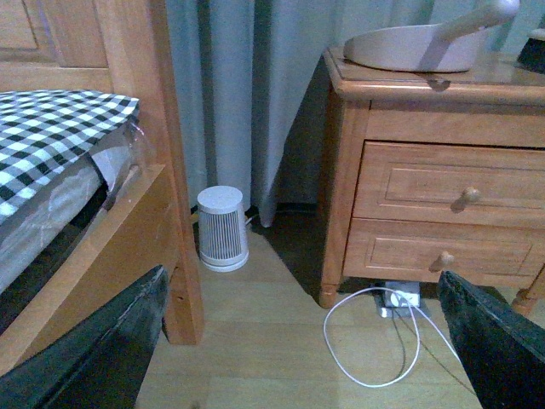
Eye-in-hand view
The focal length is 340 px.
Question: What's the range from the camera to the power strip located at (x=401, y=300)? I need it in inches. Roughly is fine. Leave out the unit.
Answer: 31

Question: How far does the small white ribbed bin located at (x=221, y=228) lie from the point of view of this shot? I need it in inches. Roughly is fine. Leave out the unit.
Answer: 34

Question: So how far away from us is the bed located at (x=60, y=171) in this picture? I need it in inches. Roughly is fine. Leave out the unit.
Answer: 11

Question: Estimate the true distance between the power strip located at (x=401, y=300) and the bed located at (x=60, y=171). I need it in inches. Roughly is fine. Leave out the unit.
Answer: 29

